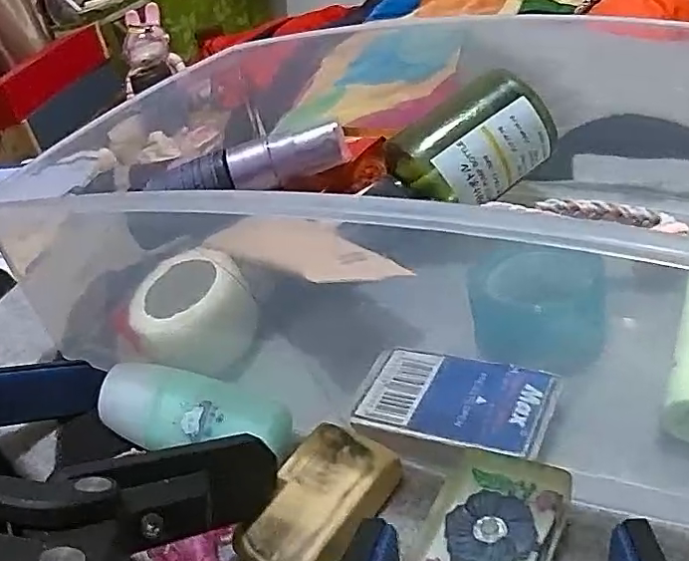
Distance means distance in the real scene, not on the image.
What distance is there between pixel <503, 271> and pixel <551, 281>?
0.8cm.
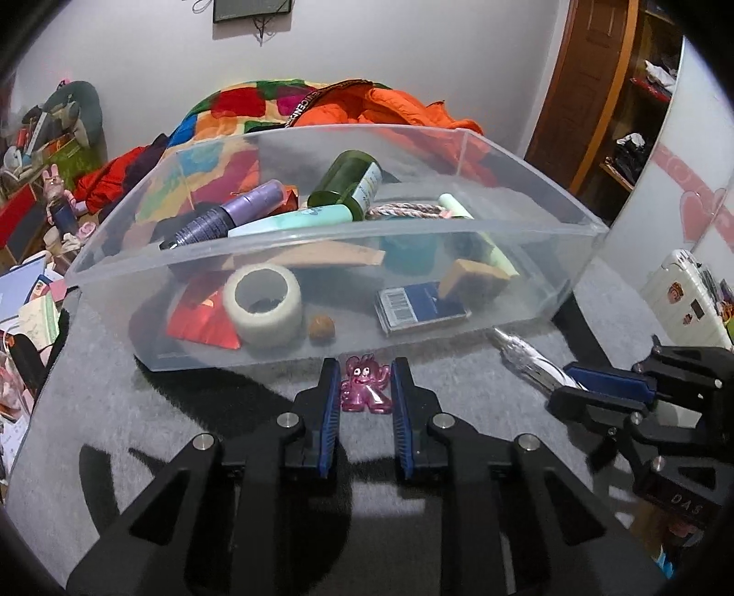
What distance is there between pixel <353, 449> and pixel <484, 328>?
9.9cm.
